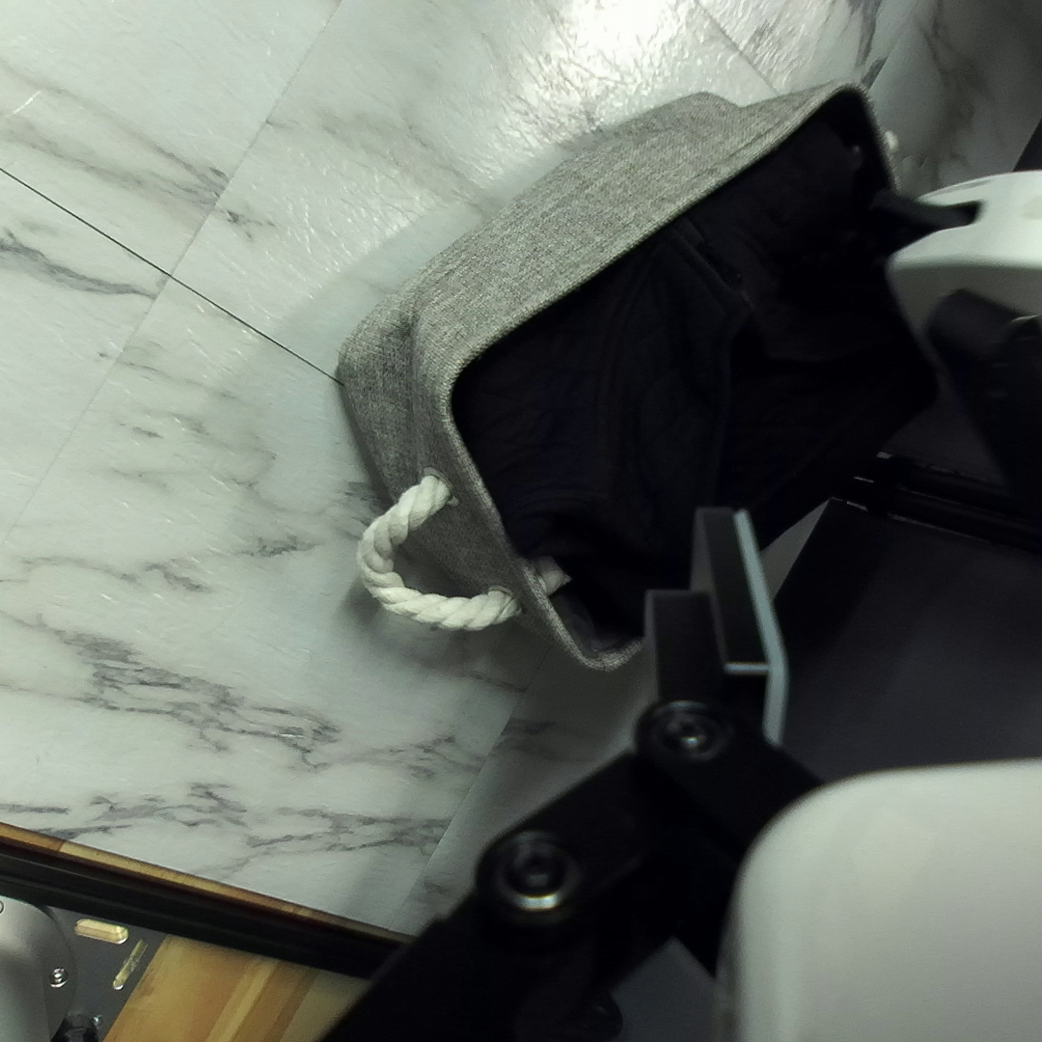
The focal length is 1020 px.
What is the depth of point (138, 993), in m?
0.568
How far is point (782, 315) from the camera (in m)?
0.532
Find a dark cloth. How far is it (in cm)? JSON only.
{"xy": [707, 385], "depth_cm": 49.2}
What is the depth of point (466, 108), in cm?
54.7
